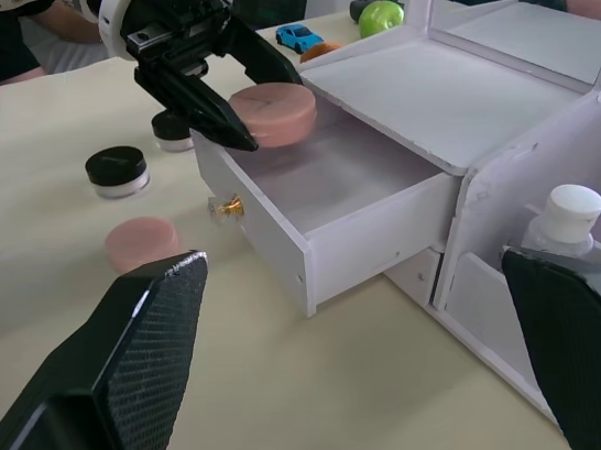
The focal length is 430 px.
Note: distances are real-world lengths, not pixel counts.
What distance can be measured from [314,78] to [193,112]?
0.098 m

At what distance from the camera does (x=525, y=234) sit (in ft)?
0.726

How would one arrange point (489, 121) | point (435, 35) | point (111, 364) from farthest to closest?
point (435, 35) > point (489, 121) > point (111, 364)

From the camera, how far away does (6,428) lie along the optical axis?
0.052 metres

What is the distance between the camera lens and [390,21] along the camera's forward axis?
661 millimetres

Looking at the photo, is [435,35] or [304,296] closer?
[304,296]

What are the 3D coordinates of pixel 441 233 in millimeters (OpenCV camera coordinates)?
(81, 5, 244)

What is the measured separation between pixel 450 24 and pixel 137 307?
0.352 meters

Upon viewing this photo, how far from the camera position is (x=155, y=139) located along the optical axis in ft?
1.598

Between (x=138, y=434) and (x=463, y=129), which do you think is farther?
(x=463, y=129)

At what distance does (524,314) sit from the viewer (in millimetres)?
90

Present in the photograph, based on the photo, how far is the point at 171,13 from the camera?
0.810 feet

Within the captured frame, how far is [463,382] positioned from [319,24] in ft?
2.385

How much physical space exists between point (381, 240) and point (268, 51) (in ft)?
0.496

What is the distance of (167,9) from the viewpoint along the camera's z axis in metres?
0.248

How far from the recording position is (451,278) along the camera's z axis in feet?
0.831

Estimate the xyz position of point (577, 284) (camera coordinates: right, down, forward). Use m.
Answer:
(0.047, 0.010, 0.071)

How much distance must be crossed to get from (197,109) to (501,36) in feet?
0.770

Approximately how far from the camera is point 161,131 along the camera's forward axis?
0.455m

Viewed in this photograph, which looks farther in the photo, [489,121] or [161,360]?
[489,121]

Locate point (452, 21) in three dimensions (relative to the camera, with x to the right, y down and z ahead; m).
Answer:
(0.121, -0.162, 0.337)

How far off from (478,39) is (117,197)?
13.23 inches

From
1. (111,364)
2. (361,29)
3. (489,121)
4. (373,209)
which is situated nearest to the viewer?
(111,364)
